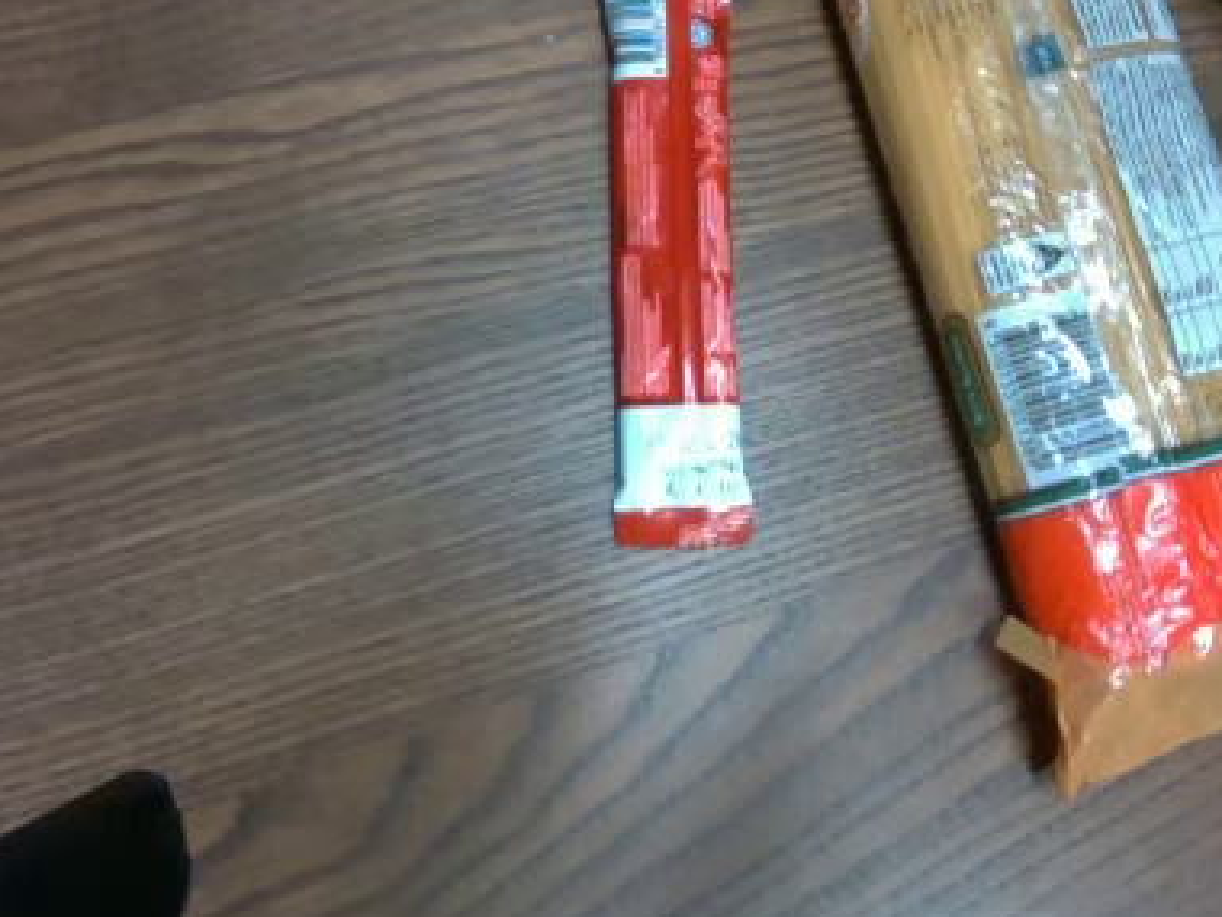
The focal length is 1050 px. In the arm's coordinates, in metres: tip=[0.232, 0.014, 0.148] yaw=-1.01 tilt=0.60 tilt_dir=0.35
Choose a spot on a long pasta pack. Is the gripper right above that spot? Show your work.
Long pasta pack: at (1178, 555)
Spot straight below the gripper: (619, 686)
Gap right in the picture ≈ 0.129 m
Gap up in the picture ≈ 0.032 m
Picture right, in the arm's axes = (cos(yaw), sin(yaw)) = (cos(-1.01), sin(-1.01)) = (0.532, -0.847)
Picture up, in the arm's axes = (-sin(yaw), cos(yaw)) = (0.847, 0.532)
Move = gap right × picture right + gap up × picture up = 0.129 × (0.532, -0.847) + 0.032 × (0.847, 0.532) = (0.096, -0.092) m
Target = tip + move = (0.232, 0.014) + (0.096, -0.092) = (0.328, -0.078) m
Length of the move = √(0.096² + (-0.092)²) = 0.133 m
Lined up (within 0.02 m)? 0.133 ≥ 0.02, so no
